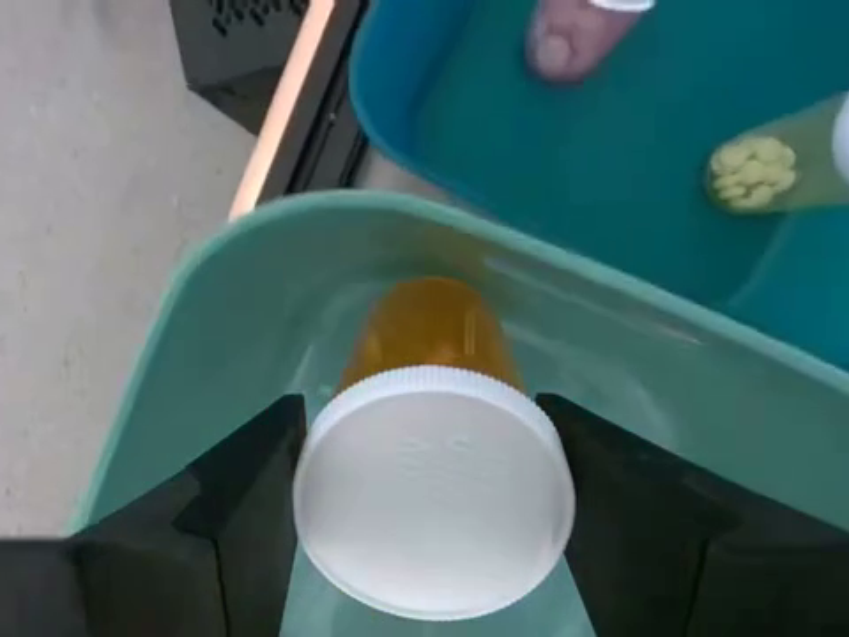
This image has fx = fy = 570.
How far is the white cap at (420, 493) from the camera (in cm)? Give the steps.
True span ≈ 4.1 cm
Edges: (294, 493), (572, 493)
Span in the image = 572 - 294 = 278 px
Distance from the camera = focal length · true span / span in the image = 570 · 4.1 / 278 = 8.4 cm
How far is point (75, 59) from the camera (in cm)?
101.2
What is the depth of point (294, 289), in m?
0.132
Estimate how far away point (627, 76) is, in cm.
16.0
